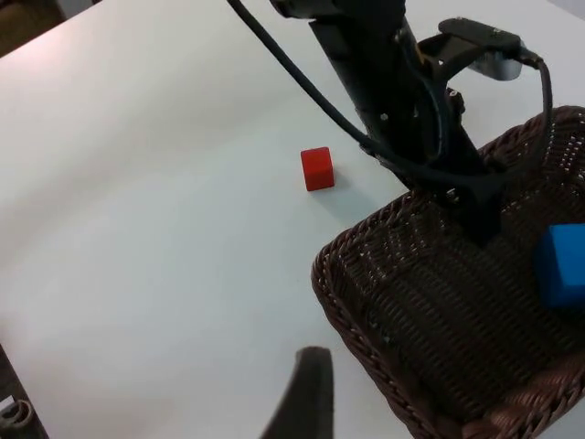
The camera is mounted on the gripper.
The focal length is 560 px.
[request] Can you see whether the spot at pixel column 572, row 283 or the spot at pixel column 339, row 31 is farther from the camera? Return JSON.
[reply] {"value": "spot at pixel column 572, row 283"}
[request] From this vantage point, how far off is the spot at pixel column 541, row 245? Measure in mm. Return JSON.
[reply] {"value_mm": 452}
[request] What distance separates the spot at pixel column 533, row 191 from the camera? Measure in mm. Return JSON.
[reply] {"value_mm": 510}
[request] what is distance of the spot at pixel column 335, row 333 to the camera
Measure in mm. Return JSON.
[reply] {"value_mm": 478}
